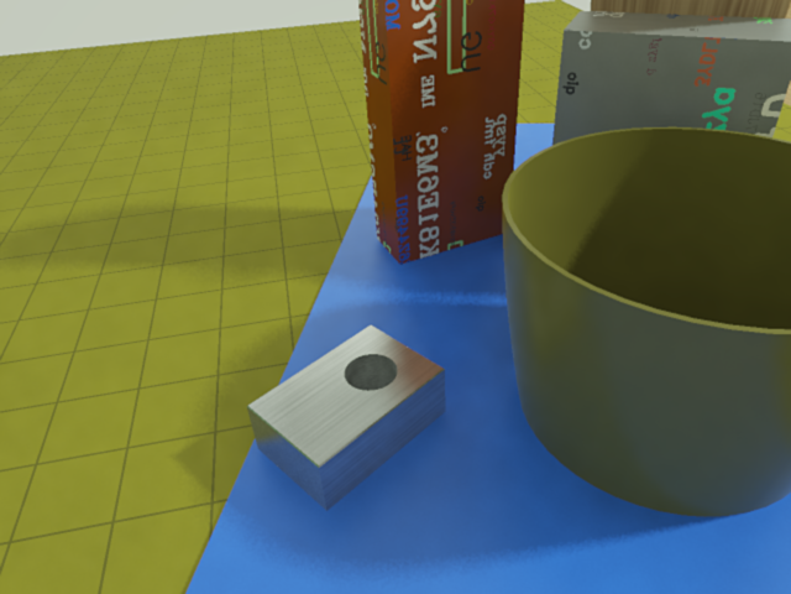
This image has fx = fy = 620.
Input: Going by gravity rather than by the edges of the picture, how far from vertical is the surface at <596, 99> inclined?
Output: 0 deg
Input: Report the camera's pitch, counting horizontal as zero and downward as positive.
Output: 36 deg
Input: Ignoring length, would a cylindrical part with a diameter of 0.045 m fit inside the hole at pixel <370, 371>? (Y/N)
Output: N
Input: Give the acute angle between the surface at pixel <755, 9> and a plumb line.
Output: 20 deg
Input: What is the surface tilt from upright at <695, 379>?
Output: 5 deg
